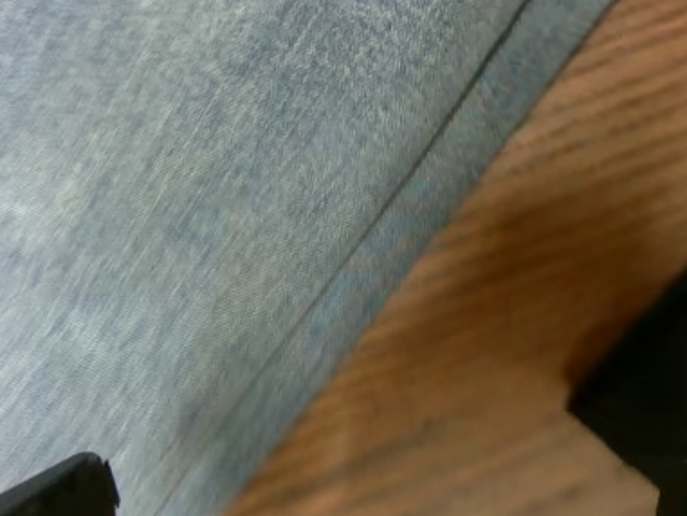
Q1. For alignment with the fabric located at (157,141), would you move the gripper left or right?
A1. Measured against the claw, the fabric located at (157,141) lies left.

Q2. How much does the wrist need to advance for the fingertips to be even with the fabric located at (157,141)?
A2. Along where the gripper points, the separation between its tips and the fabric located at (157,141) is 6.2 cm.

